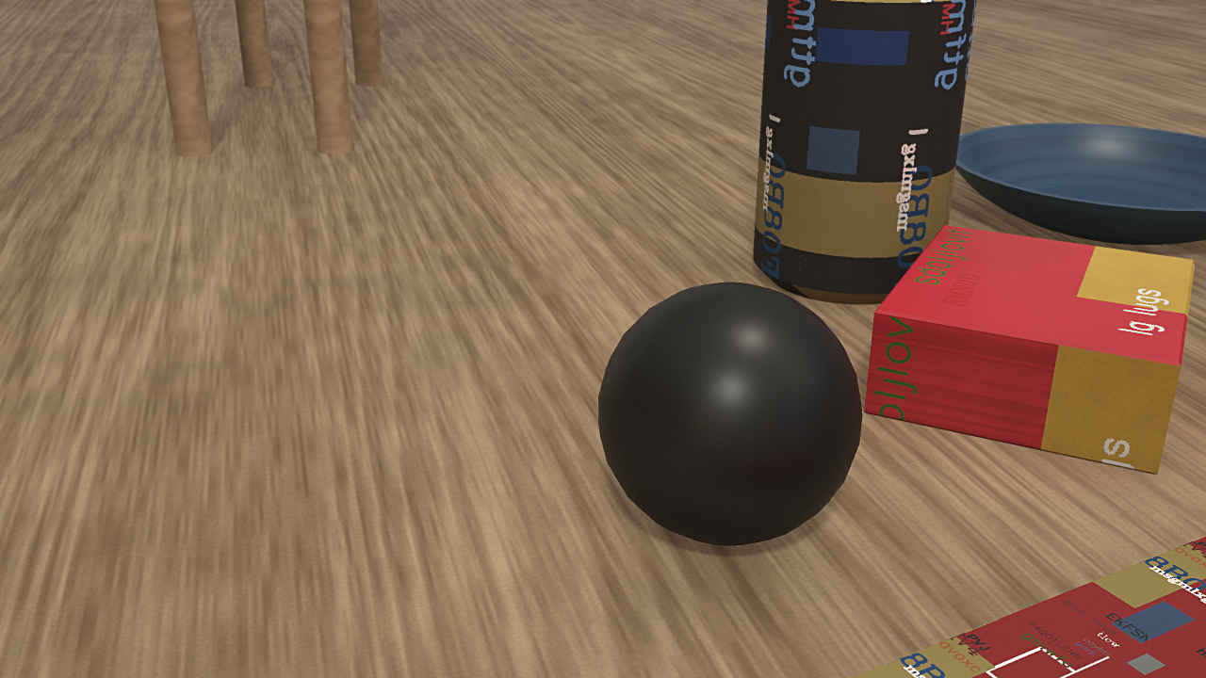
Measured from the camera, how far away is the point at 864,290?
1.249 feet

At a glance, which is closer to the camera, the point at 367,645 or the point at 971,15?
the point at 367,645

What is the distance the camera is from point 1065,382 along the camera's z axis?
28.7cm

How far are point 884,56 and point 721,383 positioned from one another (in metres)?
0.168

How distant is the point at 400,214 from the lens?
0.481 metres

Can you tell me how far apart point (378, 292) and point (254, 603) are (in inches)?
6.94

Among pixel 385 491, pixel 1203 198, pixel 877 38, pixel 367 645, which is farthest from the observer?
pixel 1203 198

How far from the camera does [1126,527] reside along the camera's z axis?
0.865ft

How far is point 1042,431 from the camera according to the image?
0.294m

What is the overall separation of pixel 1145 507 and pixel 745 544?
0.316ft

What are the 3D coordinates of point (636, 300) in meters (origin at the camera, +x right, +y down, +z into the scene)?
(0.011, -0.013, 0.392)

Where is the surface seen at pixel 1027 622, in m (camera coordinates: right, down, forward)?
(0.079, 0.053, 0.217)

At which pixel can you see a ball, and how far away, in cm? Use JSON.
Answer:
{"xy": [729, 413], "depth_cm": 22.5}

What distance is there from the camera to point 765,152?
0.388 metres

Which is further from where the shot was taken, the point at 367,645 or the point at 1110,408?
the point at 1110,408

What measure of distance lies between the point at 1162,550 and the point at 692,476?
11.0 cm

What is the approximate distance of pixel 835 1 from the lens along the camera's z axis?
34.9 centimetres

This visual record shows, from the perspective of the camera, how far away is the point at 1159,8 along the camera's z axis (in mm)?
1074
